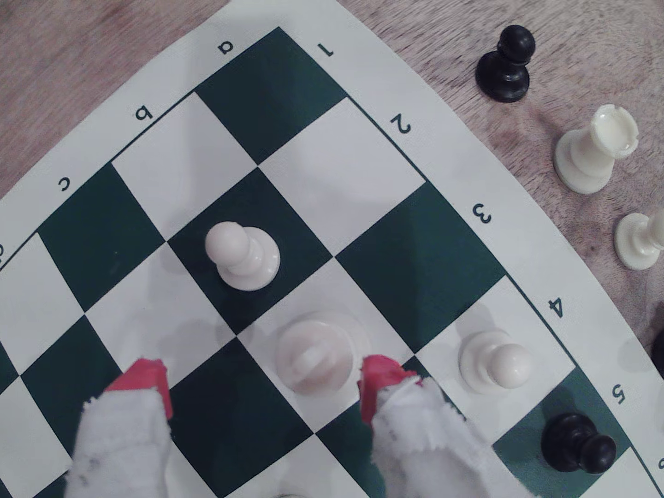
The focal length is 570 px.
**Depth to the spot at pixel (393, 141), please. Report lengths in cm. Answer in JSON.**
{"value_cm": 17.5}

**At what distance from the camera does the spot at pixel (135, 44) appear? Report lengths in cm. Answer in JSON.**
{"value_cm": 19.0}

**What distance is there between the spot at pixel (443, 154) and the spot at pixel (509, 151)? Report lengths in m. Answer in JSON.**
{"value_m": 0.023}

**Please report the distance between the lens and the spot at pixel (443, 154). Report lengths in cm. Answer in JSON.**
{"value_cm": 17.3}

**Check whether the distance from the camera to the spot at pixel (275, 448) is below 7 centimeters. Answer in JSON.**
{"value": false}

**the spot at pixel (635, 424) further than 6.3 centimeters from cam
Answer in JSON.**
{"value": true}

